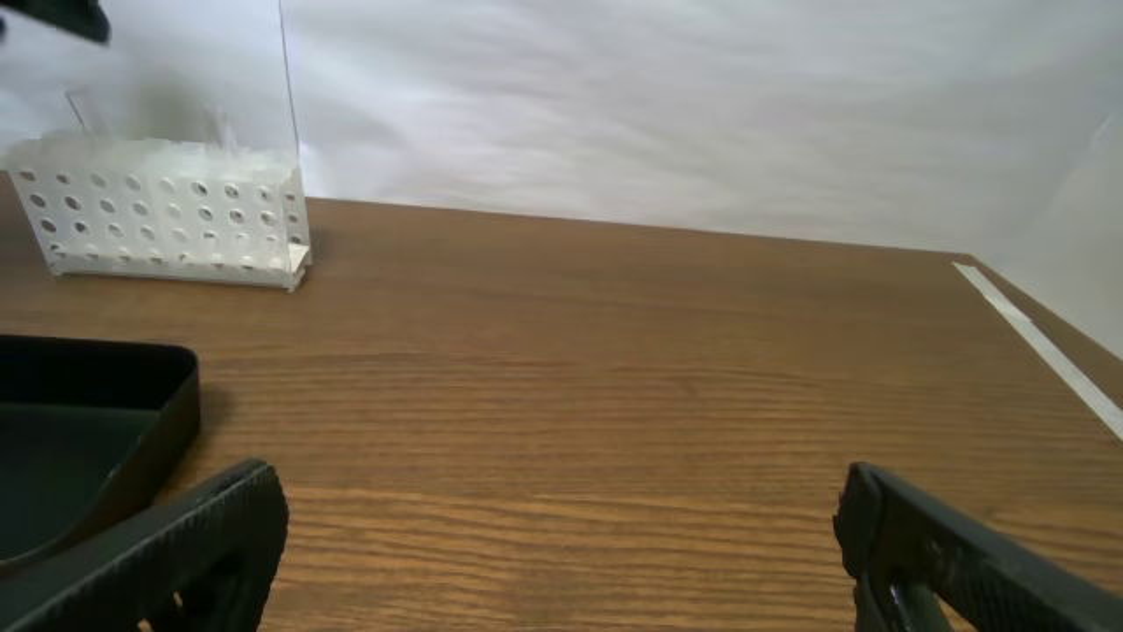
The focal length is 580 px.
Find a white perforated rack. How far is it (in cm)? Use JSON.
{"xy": [165, 209], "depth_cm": 41.1}
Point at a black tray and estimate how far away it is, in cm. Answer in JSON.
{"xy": [99, 397], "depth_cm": 32.0}
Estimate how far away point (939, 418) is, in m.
0.411
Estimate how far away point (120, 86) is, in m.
0.536
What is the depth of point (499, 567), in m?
0.271
